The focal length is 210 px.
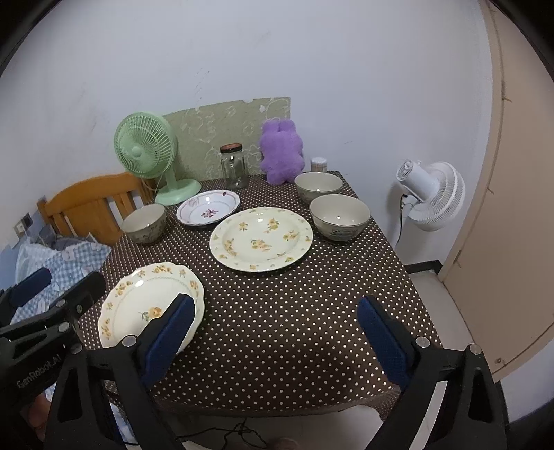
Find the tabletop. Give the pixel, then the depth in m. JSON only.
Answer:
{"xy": [277, 329], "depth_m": 0.296}

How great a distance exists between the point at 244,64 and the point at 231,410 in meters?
0.838

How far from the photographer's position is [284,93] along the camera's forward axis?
1.930ft

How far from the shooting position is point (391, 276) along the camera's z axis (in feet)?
1.160

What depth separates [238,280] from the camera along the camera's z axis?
0.375 metres

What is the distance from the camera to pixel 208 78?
0.534m

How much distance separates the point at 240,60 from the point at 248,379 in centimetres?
80.3

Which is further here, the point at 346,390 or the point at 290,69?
the point at 290,69

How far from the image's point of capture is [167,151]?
504 millimetres

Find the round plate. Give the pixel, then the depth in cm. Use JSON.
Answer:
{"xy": [261, 239], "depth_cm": 45.3}

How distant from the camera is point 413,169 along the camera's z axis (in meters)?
0.584

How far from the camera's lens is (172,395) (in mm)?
207

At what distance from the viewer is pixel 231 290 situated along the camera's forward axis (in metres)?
0.358

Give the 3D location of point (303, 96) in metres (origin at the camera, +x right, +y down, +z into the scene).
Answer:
(0.093, -0.468, 0.595)

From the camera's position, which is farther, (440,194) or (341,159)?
(341,159)

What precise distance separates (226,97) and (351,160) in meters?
0.506

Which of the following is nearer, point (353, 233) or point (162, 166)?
point (353, 233)

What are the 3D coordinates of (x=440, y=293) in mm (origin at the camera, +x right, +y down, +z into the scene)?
(1077, 364, 1048)

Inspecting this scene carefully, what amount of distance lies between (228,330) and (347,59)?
0.825 metres
